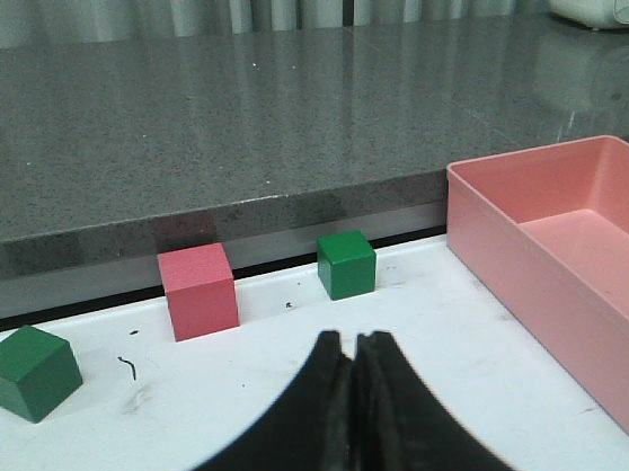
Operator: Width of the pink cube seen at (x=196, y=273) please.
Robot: Looks like 56 mm.
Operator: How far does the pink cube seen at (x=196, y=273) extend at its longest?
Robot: It measures roughly 82 mm.
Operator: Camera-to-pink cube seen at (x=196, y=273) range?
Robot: 503 mm or so.
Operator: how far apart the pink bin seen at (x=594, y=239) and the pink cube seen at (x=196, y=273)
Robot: Straight line: 462 mm.
